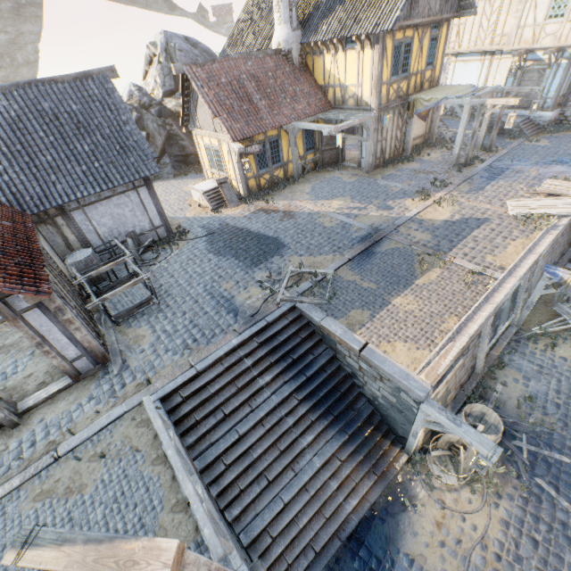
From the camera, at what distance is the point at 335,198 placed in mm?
13805

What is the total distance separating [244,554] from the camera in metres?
5.57

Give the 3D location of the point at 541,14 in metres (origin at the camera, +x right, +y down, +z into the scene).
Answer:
(13.65, -14.46, 15.25)

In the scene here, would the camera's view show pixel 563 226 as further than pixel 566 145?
No

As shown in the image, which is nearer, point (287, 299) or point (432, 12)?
point (287, 299)

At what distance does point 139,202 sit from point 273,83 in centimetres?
909

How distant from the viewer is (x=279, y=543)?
6469 millimetres

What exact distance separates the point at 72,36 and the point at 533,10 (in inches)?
3108

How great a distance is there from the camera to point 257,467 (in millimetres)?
6883

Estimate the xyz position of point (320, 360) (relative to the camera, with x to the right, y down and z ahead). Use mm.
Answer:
(1019, 2181, 8258)

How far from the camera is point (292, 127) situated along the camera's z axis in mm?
14461

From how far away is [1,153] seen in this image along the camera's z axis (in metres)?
8.71

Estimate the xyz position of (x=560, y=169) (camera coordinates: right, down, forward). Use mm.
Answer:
(12653, -5312, 13125)

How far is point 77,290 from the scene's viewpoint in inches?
371

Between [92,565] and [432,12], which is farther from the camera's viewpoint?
[432,12]

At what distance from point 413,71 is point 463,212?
8.45 metres

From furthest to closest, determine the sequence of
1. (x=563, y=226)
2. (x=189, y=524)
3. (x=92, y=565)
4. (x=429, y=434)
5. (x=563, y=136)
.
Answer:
(x=563, y=136), (x=563, y=226), (x=429, y=434), (x=189, y=524), (x=92, y=565)

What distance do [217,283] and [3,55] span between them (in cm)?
7012

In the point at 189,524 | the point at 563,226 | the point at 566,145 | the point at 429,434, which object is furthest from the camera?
the point at 566,145

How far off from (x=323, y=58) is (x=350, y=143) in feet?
21.5

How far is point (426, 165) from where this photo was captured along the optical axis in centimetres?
1551

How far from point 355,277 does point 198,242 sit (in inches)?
271

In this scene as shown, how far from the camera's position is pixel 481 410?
8.03m
